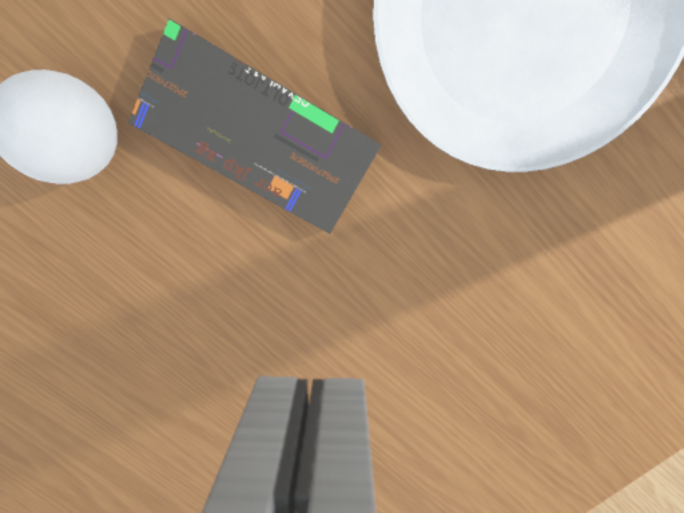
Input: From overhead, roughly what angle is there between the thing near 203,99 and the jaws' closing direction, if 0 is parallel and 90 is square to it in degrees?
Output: 29
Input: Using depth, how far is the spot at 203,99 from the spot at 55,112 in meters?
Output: 0.081
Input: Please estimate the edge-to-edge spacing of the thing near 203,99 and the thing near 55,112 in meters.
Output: 0.007
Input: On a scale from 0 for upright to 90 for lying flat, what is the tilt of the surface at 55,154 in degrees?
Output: 53
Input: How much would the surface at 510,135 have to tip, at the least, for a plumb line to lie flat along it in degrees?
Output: 67
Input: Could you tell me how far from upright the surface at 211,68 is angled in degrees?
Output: 90
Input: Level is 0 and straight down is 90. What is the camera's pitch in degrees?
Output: 72
